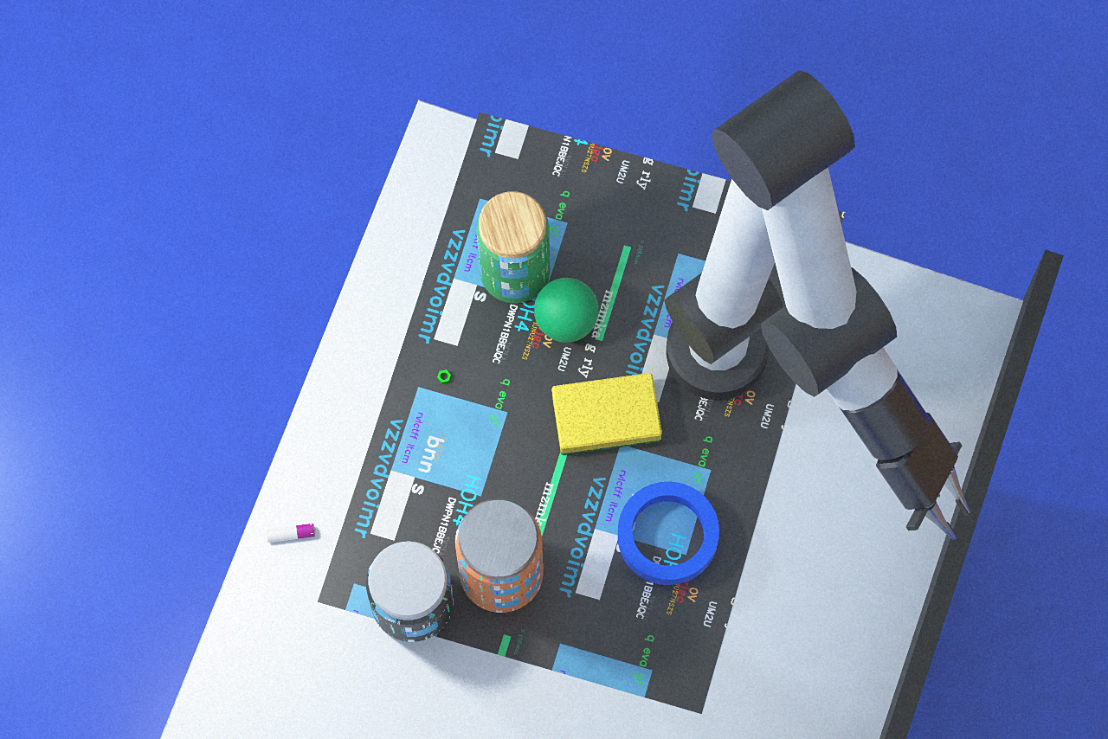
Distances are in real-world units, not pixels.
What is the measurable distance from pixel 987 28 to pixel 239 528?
124.5cm

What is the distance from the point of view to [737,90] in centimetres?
405.0

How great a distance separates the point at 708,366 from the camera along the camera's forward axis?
3.091 m

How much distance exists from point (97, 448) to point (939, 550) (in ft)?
4.289

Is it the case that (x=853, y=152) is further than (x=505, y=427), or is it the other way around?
(x=853, y=152)

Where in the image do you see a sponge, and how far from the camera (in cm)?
(607, 414), 309.2 cm

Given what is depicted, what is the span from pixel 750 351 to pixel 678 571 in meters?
0.250

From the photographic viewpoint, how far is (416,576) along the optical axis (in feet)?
9.708

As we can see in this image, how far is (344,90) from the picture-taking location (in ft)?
13.296

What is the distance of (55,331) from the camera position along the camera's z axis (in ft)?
12.947

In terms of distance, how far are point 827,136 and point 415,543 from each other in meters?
0.733

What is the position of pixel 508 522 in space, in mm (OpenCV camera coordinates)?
(-45, 153, 2929)

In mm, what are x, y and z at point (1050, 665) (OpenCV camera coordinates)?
(644, 385, 3799)

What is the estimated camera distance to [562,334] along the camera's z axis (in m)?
3.098

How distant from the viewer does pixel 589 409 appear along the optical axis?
10.150ft

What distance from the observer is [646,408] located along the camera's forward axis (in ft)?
10.150

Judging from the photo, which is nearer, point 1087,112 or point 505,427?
point 505,427
